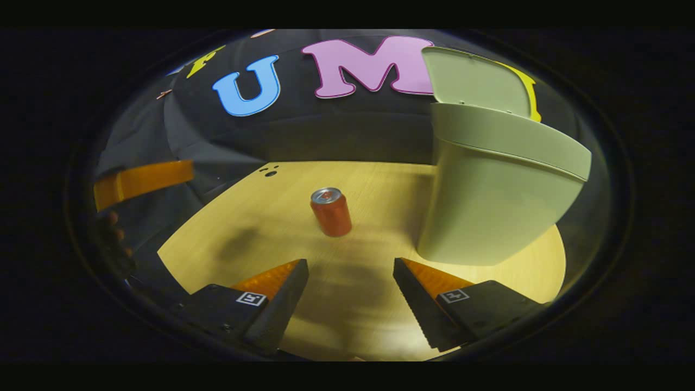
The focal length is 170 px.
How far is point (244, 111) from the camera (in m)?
0.43
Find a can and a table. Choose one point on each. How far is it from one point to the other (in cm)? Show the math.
Can: pixel (331, 212), depth ≈ 27.5 cm
Table: pixel (260, 228), depth ≈ 36.7 cm
Gap across the image ≈ 19.7 cm
Depth gap = 36.7 - 27.5 = 9.2 cm
Total distance = √(gap across the image² + depth gap²) = √(19.7² + 9.2²) = 21.7 cm
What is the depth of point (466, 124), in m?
0.09
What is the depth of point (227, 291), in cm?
6.4
